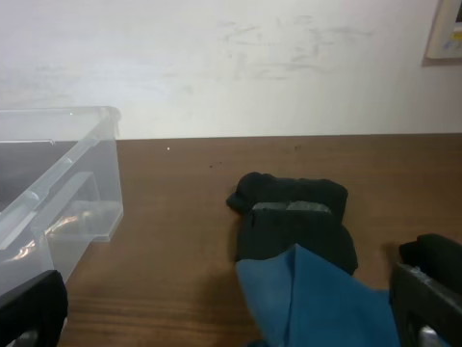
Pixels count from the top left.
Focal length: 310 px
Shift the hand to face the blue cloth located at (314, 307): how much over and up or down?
right by 2.5 inches / down by 3.6 inches
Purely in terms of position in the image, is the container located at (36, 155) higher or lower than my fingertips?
higher
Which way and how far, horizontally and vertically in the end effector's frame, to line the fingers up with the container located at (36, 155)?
left by 9.3 inches / down by 3.1 inches
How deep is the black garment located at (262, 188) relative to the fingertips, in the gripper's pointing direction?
11.3 inches
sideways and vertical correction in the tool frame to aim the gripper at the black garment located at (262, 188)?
right by 2.4 inches / down by 4.5 inches
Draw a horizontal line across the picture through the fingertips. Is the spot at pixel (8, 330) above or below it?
below
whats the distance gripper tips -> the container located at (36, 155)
15.7 inches
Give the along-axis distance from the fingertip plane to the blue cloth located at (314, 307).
2.9 inches
